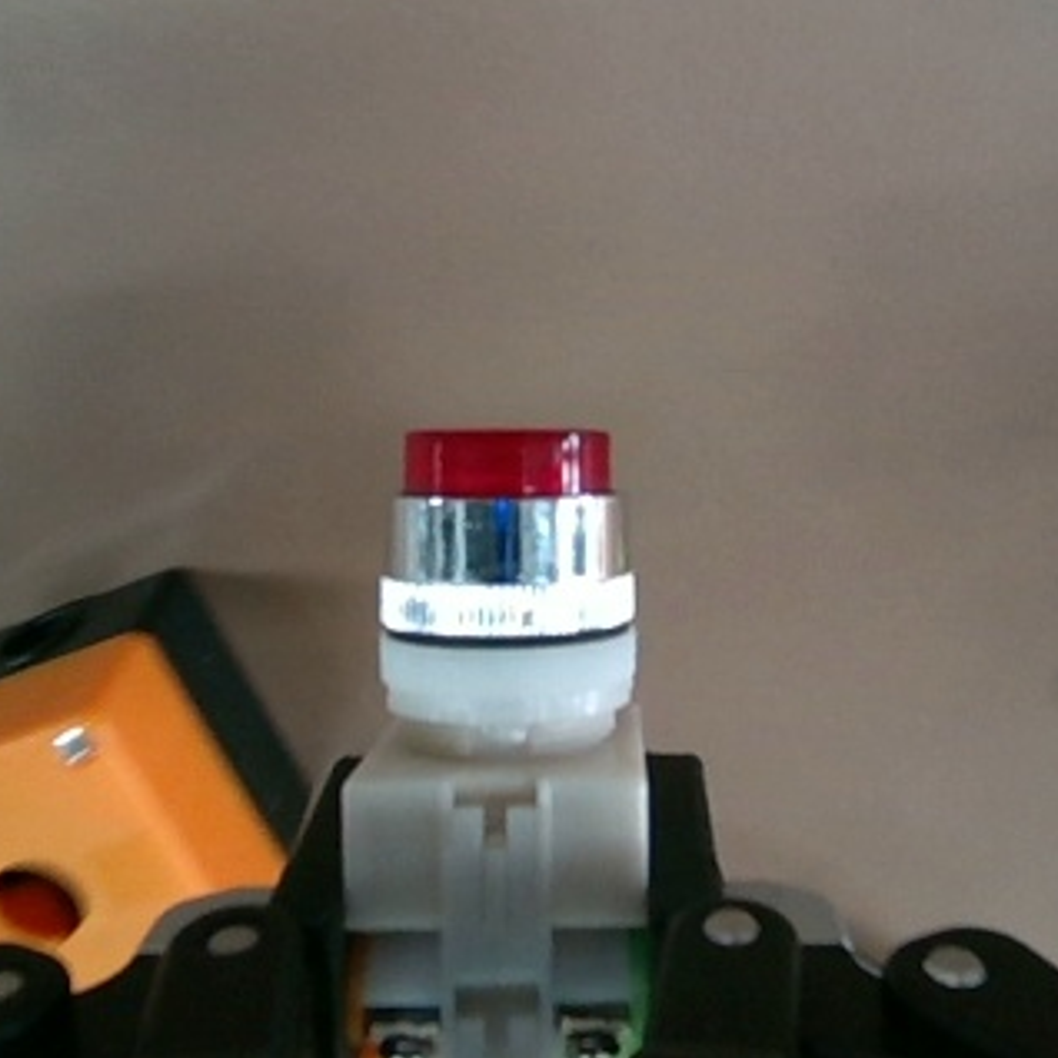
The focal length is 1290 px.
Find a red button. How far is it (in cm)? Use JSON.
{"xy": [474, 464], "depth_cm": 14.1}
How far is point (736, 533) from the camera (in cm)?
31.6
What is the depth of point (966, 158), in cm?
28.6
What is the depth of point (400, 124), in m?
0.282
